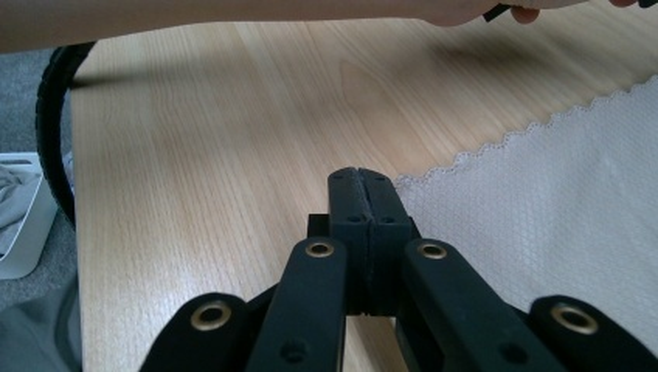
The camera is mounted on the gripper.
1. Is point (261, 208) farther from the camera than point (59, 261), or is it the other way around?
point (59, 261)
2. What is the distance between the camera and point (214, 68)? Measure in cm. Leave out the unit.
18.2
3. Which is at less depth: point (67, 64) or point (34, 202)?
point (67, 64)
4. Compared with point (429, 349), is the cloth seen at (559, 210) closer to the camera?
no
